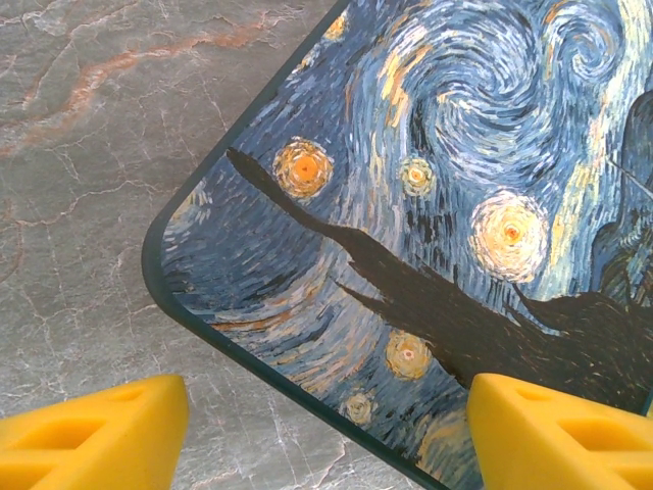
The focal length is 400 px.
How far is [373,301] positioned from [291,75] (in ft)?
0.18

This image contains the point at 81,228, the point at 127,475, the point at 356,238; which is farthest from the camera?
the point at 81,228

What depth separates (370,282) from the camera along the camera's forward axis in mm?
90

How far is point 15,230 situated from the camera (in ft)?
0.45

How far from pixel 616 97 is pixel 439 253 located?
2.84 inches

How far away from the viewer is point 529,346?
3.92 inches

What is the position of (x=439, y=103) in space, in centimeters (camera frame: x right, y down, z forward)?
(2.9, -3.5, 9.7)

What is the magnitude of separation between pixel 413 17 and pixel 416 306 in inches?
2.75

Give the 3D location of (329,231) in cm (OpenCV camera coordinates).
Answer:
(0.2, -0.3, 8.9)

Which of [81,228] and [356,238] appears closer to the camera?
[356,238]

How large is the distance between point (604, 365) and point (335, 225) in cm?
8.1

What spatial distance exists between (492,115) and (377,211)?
0.134 feet

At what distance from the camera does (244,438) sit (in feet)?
0.49

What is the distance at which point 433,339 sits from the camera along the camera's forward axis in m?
0.09

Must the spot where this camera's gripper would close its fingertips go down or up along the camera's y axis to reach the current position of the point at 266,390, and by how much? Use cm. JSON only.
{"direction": "down", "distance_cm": 2.0}

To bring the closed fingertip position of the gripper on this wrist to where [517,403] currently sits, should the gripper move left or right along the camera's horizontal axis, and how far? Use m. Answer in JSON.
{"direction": "right", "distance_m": 0.036}

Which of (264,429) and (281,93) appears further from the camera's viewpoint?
(264,429)

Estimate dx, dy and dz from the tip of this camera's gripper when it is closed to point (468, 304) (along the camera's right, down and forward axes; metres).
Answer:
(0.034, -0.021, 0.003)

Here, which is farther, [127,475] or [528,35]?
[528,35]

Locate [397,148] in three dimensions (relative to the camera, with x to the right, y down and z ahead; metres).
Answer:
(0.018, -0.023, 0.094)

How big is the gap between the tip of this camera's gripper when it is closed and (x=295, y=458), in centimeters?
7.7

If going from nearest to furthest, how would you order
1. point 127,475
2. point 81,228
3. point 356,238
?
point 127,475, point 356,238, point 81,228

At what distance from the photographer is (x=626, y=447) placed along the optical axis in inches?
2.57

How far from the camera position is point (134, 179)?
14.8cm

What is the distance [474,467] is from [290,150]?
84mm

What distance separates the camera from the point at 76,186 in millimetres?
142

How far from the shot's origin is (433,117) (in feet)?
0.32
